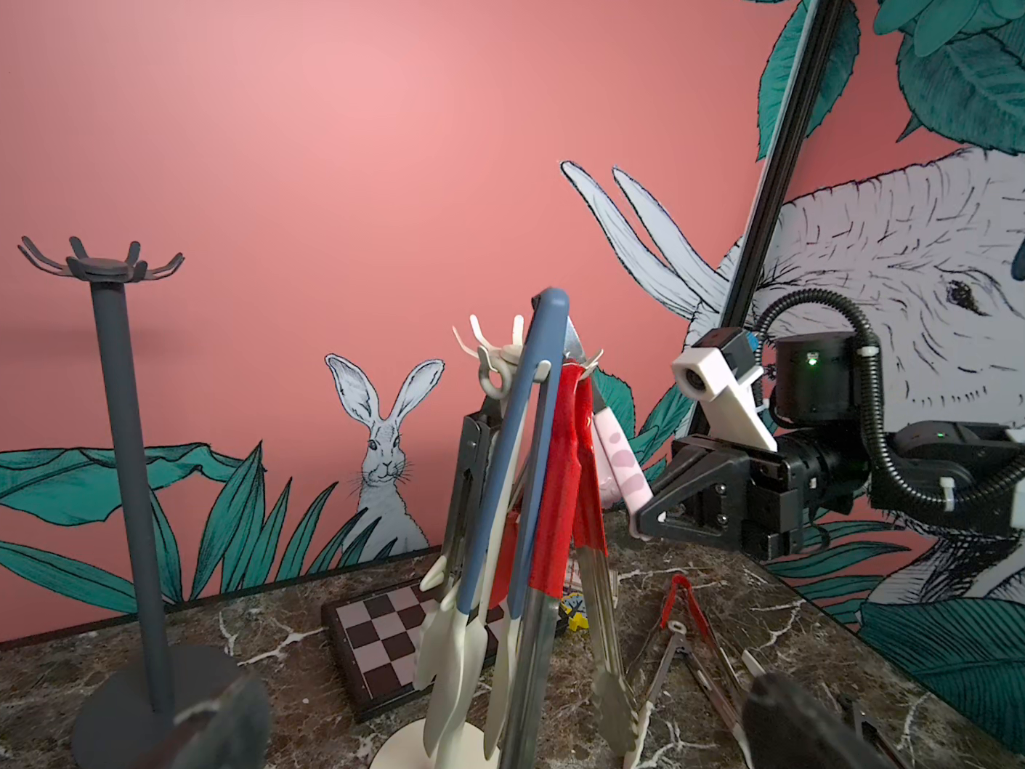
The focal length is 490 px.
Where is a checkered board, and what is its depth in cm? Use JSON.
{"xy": [374, 621], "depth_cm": 58.5}
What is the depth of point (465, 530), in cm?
29.1
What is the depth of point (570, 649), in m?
0.635
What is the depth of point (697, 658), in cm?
65.2
